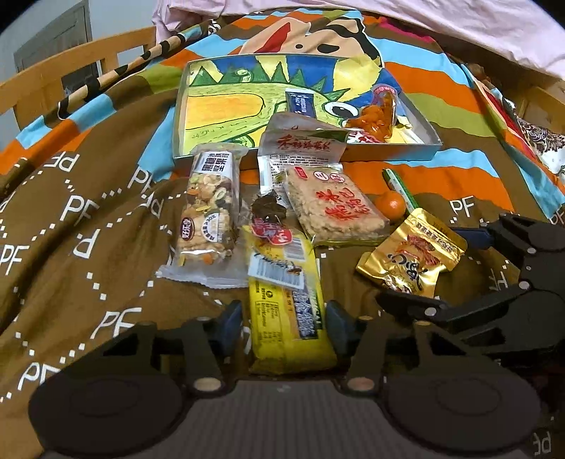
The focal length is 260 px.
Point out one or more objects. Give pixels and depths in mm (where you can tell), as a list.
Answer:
- gold snack packet [413,255]: 186 mm
- small dark wrapped sweet [268,211]: 210 mm
- orange packet [374,117]: 313 mm
- green stick [400,188]
- white sachet [303,141]: 256 mm
- shallow box [388,153]: 303 mm

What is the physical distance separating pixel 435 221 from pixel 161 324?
0.222 meters

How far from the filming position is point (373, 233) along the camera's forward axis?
0.206m

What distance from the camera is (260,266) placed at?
0.510 feet

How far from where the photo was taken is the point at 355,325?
10.7 centimetres

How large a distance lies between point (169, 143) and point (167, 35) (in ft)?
1.989

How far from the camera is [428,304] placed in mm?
138

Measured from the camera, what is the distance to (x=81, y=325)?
0.422 ft

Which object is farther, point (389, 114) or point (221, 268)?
point (389, 114)

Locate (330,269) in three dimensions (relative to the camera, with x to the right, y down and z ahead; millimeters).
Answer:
(33, 17, 188)

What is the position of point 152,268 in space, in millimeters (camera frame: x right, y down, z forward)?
(-89, 15, 159)

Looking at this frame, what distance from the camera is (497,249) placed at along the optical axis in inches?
6.33

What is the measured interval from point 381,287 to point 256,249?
0.301ft

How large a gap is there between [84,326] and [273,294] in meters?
0.130

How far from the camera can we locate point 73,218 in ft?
0.512

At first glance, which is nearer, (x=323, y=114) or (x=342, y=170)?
(x=342, y=170)

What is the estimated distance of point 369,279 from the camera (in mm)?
181

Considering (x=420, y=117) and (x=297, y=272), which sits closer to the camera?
(x=297, y=272)
